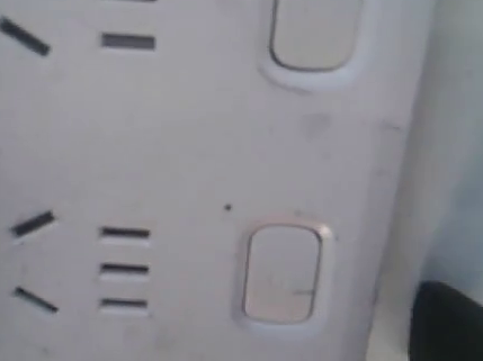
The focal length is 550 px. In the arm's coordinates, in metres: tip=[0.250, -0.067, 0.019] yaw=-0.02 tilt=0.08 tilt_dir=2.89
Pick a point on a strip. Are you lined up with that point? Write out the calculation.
Strip: pixel (164, 144)
Where the gripper would land: (202, 321)
Error right in the picture ≈ -0.004 m
Error up in the picture ≈ 0.048 m
Picture right, in the arm's axes = (cos(yaw), sin(yaw)) = (cos(-0.02), sin(-0.02)) = (1.000, -0.020)
Picture up, in the arm's axes = (-sin(yaw), cos(yaw)) = (0.020, 1.000)
Move = error right × picture right + error up × picture up = -0.004 × (1.000, -0.020) + 0.048 × (0.020, 1.000) = (-0.003, 0.048) m
Goal = tip + move = (0.250, -0.067) + (-0.003, 0.048) = (0.247, -0.019) m
Length of the move = √((-0.003)² + 0.048²) = 0.048 m
Lined up (within 0.02 m)? 0.048 ≥ 0.02, so no
